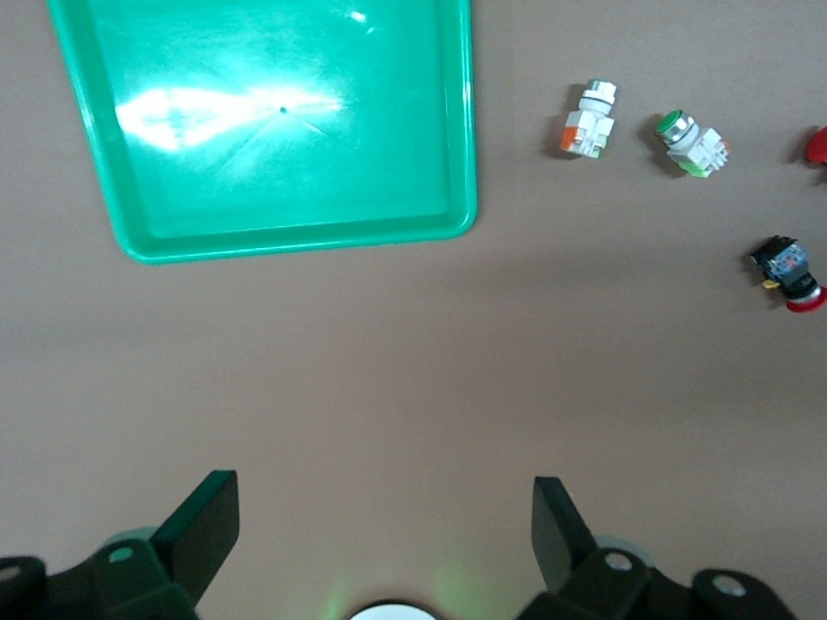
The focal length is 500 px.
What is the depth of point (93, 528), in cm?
60.2
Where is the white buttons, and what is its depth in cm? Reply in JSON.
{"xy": [588, 124], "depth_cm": 43.6}
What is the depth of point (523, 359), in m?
0.55
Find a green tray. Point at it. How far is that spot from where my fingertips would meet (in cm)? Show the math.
Where the fingertips would meet: pixel (386, 504), depth: about 16.4 cm
Green tray: pixel (286, 116), depth: about 45.3 cm
Ahead = object depth - fingertip depth = 45.3 - 16.4 = 28.9 cm
Right of the fingertips: about -10.9 cm
Down from the fingertips: about -24.3 cm
Total distance = sqrt(ahead^2 + right^2 + down^2) = sqrt(28.9^2 + (-10.9)^2 + (-24.3)^2) = 39.3 cm
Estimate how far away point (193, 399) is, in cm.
54.8
